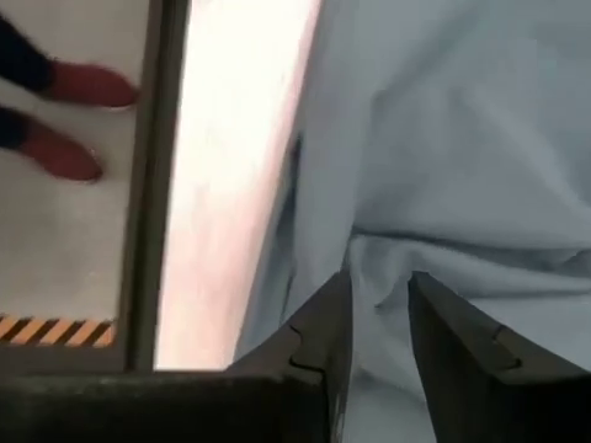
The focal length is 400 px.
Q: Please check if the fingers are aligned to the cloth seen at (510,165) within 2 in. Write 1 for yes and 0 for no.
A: 0
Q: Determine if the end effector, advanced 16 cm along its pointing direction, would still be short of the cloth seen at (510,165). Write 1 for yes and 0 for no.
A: 0
